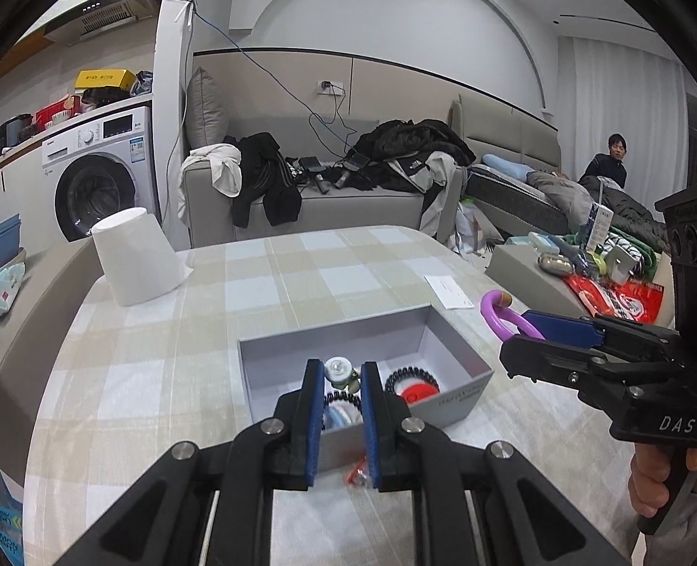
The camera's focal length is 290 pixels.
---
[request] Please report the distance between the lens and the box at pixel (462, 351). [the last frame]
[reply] The box at pixel (462, 351) sits about 23.6 centimeters away.
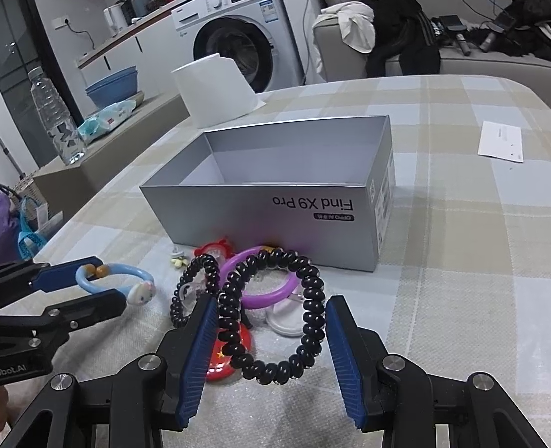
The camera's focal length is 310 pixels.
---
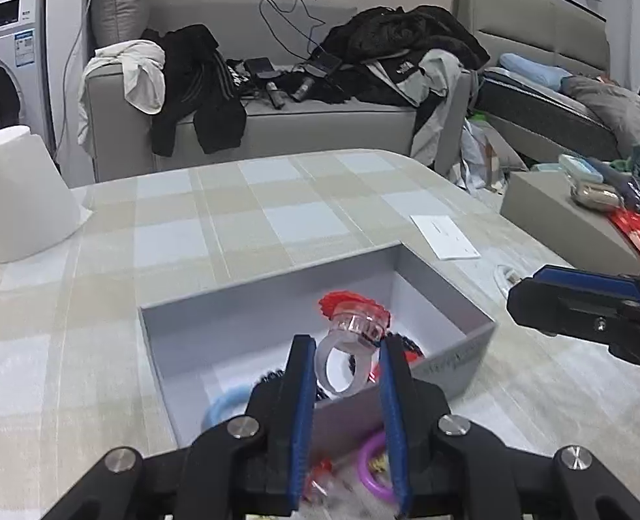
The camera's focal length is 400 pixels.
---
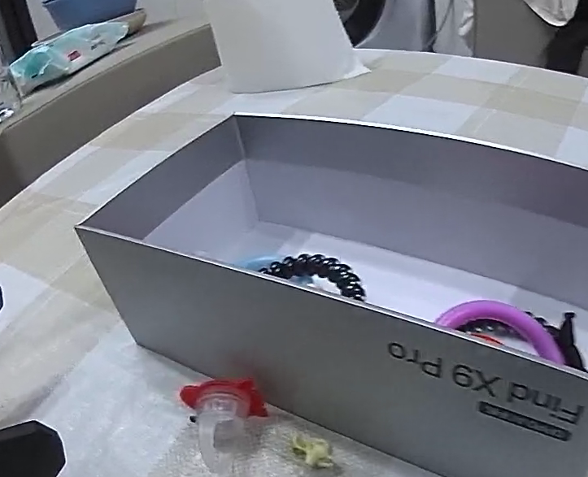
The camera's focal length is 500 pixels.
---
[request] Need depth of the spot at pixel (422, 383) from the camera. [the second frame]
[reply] Roughly 6.3 centimeters.
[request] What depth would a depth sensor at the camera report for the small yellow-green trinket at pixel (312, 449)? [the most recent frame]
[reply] 14.3 centimeters, roughly.
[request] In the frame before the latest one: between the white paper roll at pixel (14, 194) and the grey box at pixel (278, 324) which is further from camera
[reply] The white paper roll, I'd say.
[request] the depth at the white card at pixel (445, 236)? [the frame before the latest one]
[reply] It's about 41.9 centimeters away.
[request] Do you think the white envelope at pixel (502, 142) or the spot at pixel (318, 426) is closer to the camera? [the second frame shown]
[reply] That's the spot at pixel (318, 426).
